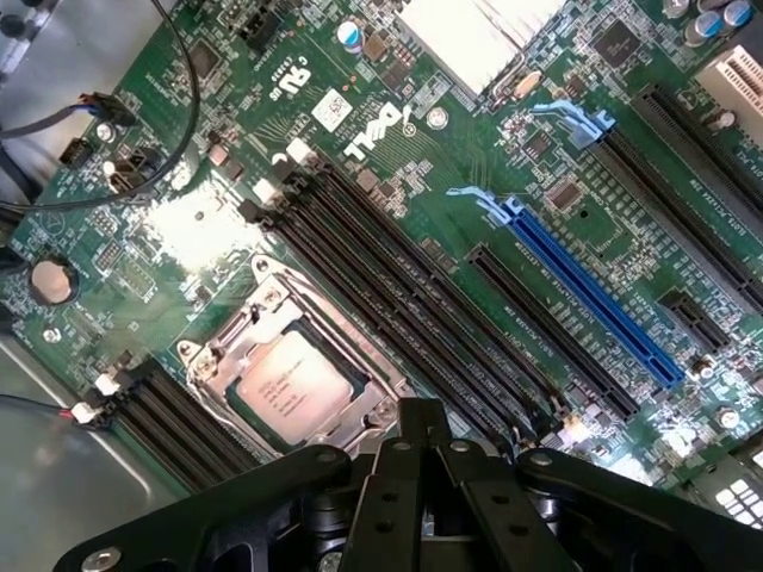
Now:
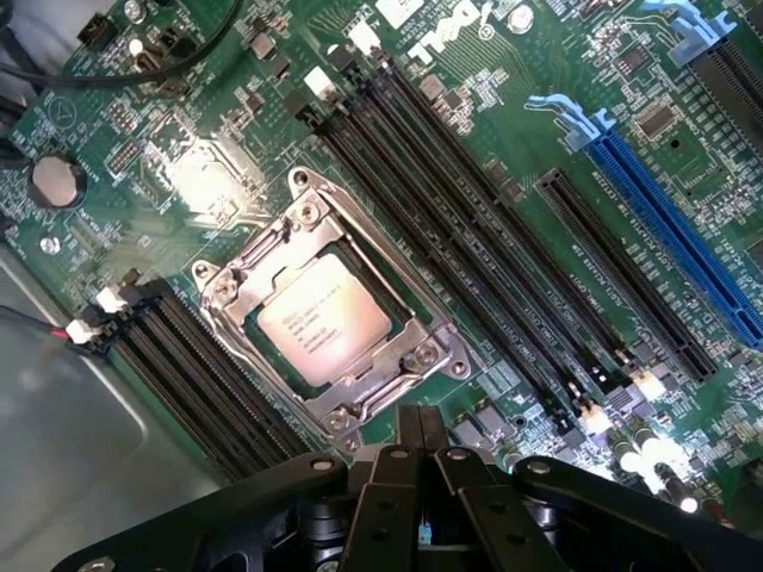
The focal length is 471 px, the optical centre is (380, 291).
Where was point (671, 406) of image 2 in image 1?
[607, 440]
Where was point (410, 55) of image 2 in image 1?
[346, 153]
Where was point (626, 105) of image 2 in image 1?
[537, 184]
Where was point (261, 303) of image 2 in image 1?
[239, 376]
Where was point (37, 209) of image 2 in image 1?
[38, 305]
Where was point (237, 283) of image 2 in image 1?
[217, 359]
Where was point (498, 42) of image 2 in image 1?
[421, 137]
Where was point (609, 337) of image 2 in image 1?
[543, 386]
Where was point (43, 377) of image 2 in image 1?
[56, 452]
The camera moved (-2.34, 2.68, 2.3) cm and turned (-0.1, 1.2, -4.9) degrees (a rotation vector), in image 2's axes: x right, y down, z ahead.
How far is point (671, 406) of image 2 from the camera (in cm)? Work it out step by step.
Same point in image 1: (607, 440)
Lens distortion: small
Without the rotation = (607, 440) rotated by (0.1, -1.2, 4.9) degrees = (582, 456)
Parallax in x = 582 - 671 = -89 px
Pixels from centre = 582 - 380 = 202 px
Depth = (focal length × move right - pixels from centre × move ahead) / parallax = (471 × (-2.34) - 202 × 2.3) / (-89) = (-1102.14 - 464.6) / (-89) = -1566.74 / (-89) = 17.6 cm
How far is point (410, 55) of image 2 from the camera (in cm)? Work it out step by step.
Same point in image 1: (346, 153)
Lens distortion: small
Without the rotation = (346, 153) rotated by (0.1, -1.2, 4.9) degrees = (348, 149)
Parallax in y = 149 - 55 = 94 px
Pixels from centre = 149 - 291 = -142 px
Depth = (focal length × move down - pixels from centre × move ahead) / parallax = (471 × 2.68 - (-142) × 2.3) / 94 = (1262.28 - (-326.6)) / 94 = 1588.88 / 94 = 16.9 cm
